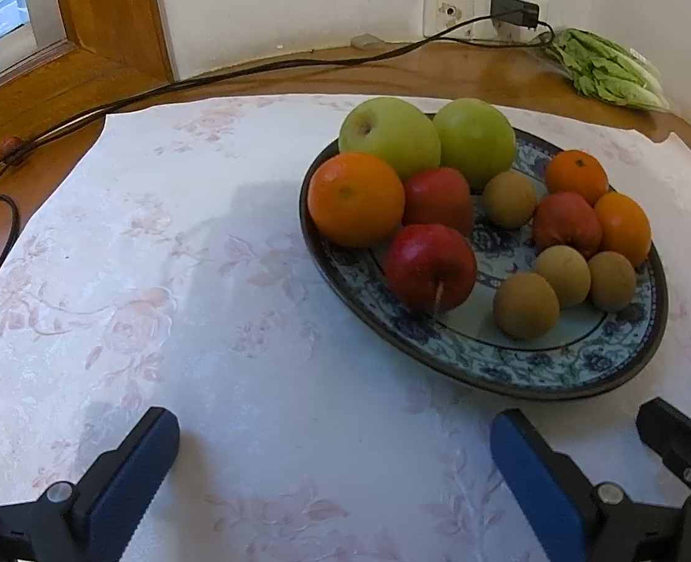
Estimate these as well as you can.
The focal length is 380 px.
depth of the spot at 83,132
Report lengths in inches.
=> ~11.1 inches.
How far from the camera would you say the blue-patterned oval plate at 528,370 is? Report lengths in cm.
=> ~11.3 centimeters.
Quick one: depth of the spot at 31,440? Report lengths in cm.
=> ~9.6 centimeters.
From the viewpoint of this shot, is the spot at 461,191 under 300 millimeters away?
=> Yep.
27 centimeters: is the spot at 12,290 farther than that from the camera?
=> Nope.
